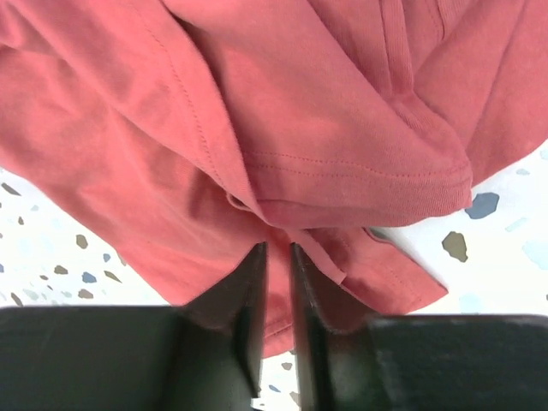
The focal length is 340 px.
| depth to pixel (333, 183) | 5 inches |
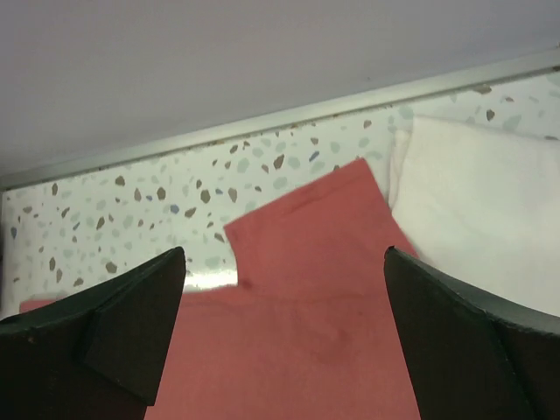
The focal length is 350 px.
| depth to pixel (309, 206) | 16 inches |
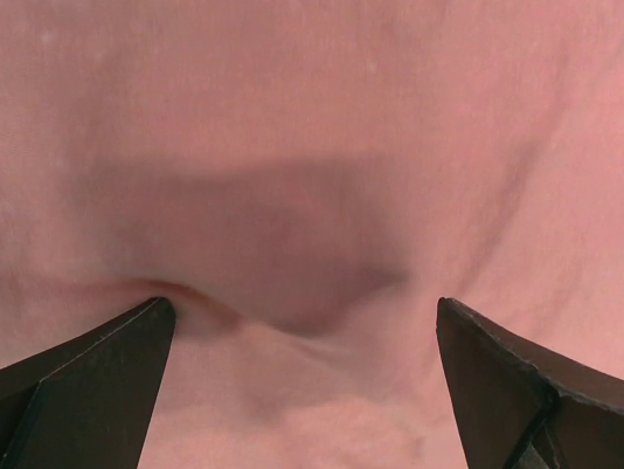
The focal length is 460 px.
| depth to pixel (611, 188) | 7 inches |
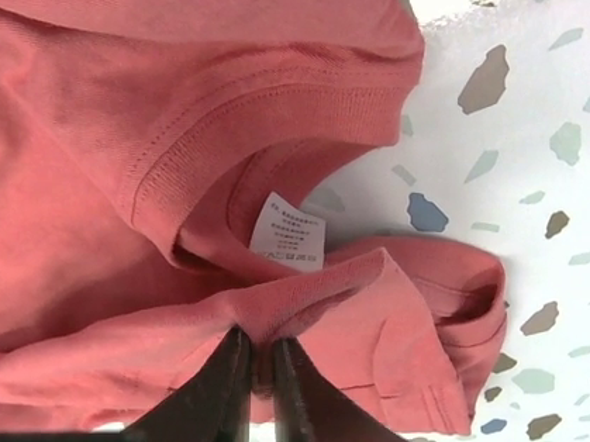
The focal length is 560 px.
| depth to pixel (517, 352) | 10 inches |
